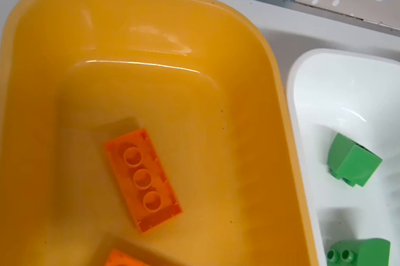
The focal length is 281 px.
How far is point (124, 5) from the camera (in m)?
0.19
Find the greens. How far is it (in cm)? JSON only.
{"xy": [352, 159], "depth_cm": 24.5}
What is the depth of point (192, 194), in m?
0.21
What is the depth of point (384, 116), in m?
0.28
